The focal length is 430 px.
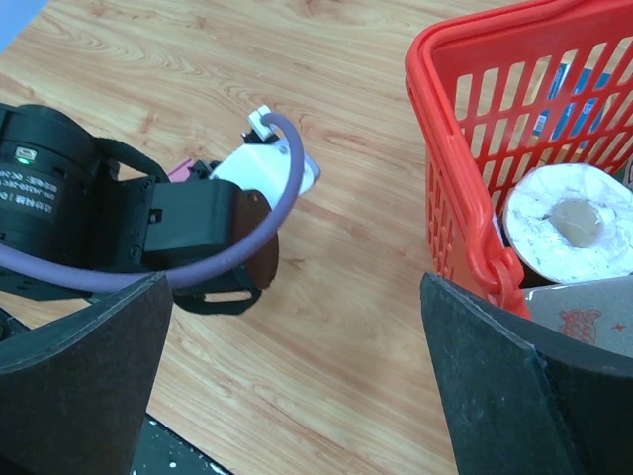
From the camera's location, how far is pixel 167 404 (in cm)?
41.2

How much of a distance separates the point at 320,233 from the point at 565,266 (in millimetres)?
232

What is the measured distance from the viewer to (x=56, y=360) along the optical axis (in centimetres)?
7.8

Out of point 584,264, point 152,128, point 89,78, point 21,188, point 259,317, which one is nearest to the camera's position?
point 21,188

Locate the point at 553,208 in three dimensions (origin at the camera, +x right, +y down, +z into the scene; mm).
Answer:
(178, -22, 326)

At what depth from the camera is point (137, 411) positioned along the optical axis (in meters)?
0.119

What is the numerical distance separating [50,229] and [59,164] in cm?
3.0

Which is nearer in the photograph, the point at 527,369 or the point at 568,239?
the point at 527,369

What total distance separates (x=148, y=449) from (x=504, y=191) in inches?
16.18

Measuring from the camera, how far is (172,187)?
213 millimetres

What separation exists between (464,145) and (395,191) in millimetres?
263

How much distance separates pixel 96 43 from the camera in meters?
0.618

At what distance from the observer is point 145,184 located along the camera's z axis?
0.219m

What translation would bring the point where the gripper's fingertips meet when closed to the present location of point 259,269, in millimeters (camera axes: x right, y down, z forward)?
(-16, 0, 71)

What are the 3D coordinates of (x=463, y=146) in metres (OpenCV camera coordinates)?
(0.071, -0.044, 0.207)

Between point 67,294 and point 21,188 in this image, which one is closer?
point 21,188

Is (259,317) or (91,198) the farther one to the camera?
(259,317)

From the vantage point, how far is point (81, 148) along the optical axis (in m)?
0.196

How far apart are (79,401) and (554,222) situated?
33.1 centimetres

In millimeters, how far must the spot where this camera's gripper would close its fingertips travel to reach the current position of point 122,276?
67

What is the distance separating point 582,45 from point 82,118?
573mm

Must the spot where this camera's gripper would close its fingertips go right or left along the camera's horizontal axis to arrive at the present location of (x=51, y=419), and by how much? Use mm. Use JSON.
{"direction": "left", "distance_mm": 36}

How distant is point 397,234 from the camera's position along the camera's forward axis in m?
0.452

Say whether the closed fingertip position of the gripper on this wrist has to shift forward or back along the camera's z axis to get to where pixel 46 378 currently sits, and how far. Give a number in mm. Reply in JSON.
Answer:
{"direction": "back", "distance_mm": 74}

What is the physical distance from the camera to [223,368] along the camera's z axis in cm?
41.9

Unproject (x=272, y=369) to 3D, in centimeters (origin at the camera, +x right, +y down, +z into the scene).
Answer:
(-4.4, 12.9, 41.4)

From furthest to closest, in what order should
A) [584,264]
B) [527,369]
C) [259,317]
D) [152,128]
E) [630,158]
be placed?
[152,128], [259,317], [630,158], [584,264], [527,369]
